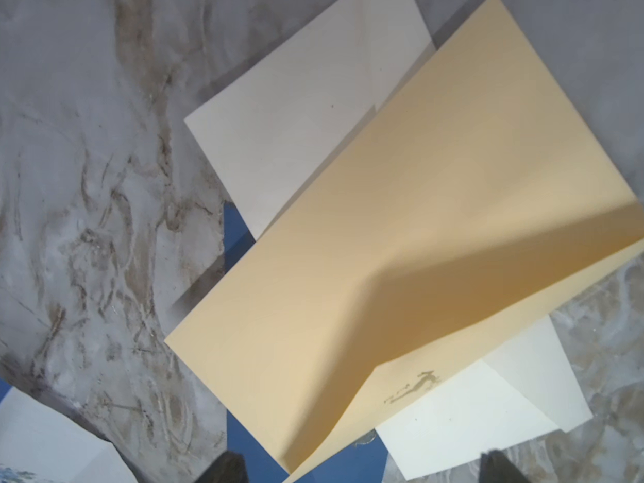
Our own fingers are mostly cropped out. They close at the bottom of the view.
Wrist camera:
From the end effector fingertips to the envelope at (472, 212) it is 101 millimetres.
